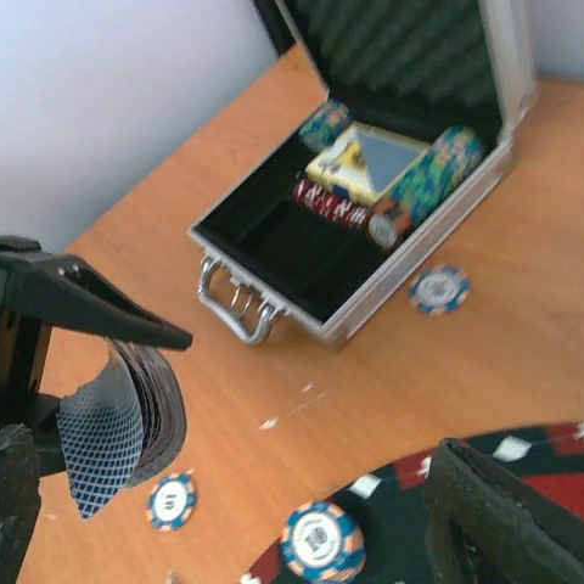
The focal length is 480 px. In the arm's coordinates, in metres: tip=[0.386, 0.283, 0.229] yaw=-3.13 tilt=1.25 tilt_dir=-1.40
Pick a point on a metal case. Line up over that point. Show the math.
Metal case: pixel (504, 18)
Spot straight below the gripper: below the image
Error right in the image ≈ 0.142 m
Error up in the image ≈ 0.281 m
Image right, in the arm's axes = (cos(yaw), sin(yaw)) = (cos(-3.13), sin(-3.13)) = (-1.000, -0.012)
Image up, in the arm's axes = (-sin(yaw), cos(yaw)) = (0.012, -1.000)
Move = error right × image right + error up × image up = 0.142 × (-1.000, -0.012) + 0.281 × (0.012, -1.000) = (-0.139, -0.283) m
New position = tip + move = (0.386, 0.283) + (-0.139, -0.283) = (0.247, 0.000) m
Length of the move = √((-0.139)² + (-0.283)²) = 0.315 m
Lined up to begin with (within 0.02 m)? 0.315 ≥ 0.02, so no
